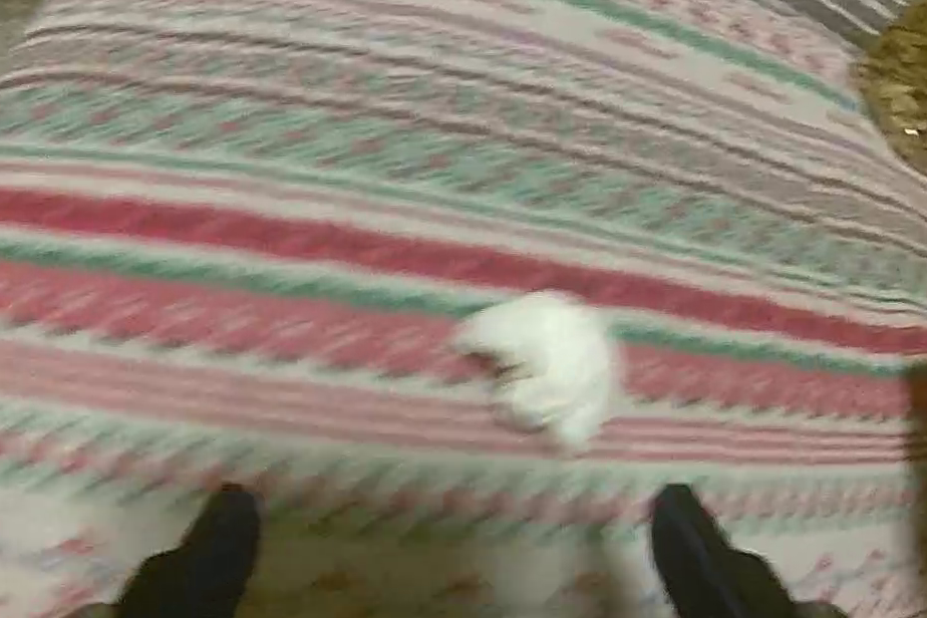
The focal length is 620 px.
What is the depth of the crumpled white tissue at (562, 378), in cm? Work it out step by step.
True size ≈ 4.1 cm
Edge pixels: (506, 299), (600, 431)
Apparent size = √((600 − 506)² + (431 − 299)²) = 162 px
Distance from the camera = focal length × true size ÷ apparent size = 620 × 4.1 ÷ 162 = 15.7 cm
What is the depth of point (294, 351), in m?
0.15
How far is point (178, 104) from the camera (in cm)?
17.2
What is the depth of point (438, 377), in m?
0.16
